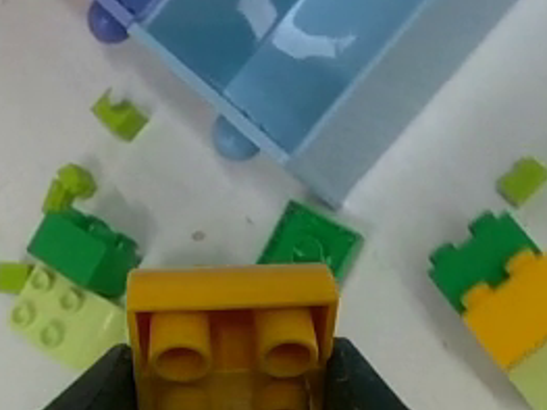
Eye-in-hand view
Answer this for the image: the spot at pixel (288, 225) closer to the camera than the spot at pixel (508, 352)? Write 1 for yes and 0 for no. 0
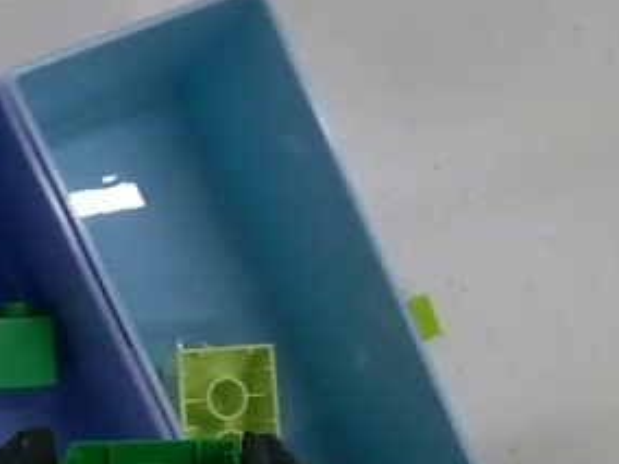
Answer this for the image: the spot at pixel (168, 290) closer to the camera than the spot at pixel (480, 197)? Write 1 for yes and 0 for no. 1
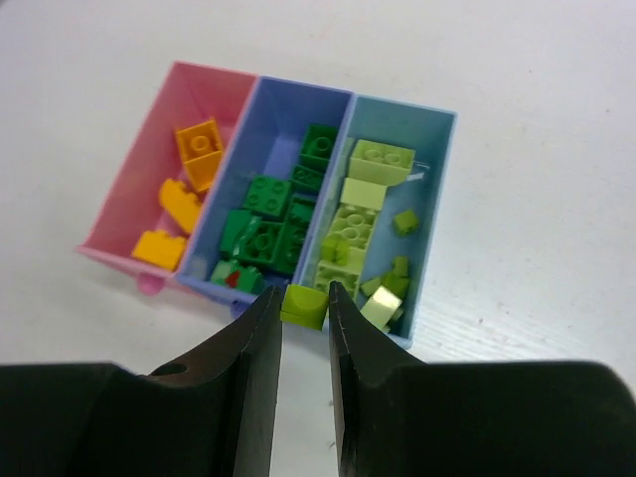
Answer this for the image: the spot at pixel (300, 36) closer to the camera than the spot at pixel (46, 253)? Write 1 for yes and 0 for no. 0
